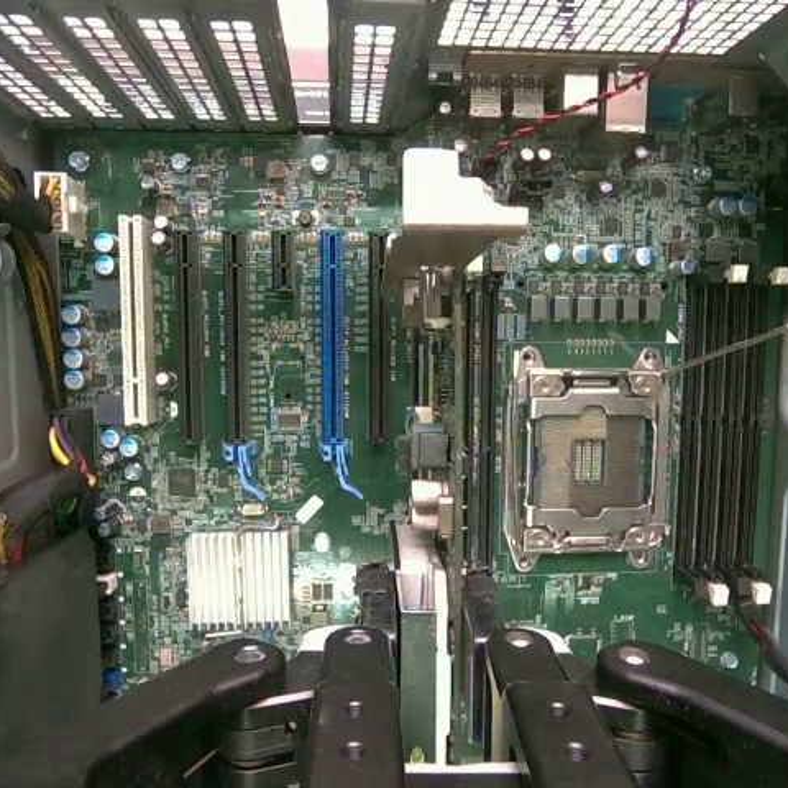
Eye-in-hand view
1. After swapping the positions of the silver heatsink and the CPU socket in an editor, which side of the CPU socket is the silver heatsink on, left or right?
right
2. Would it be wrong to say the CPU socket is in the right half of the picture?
no
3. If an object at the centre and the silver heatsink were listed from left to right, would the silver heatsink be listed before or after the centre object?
before
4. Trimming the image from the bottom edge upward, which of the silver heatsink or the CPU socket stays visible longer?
the CPU socket
